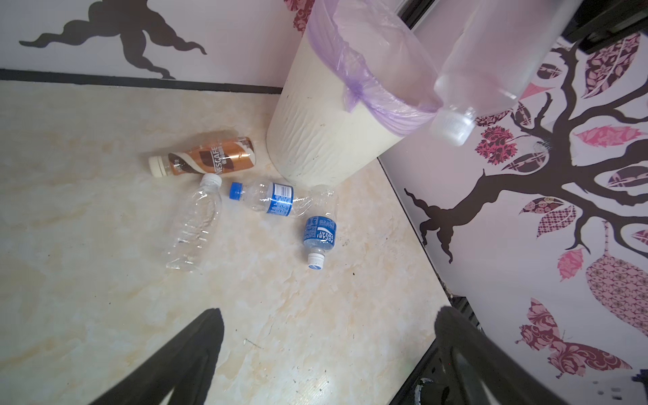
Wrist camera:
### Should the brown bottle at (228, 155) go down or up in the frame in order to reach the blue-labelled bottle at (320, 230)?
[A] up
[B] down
B

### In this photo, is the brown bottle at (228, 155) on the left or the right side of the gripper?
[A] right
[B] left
B

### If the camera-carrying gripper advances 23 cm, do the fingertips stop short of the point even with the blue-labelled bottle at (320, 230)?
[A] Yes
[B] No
A

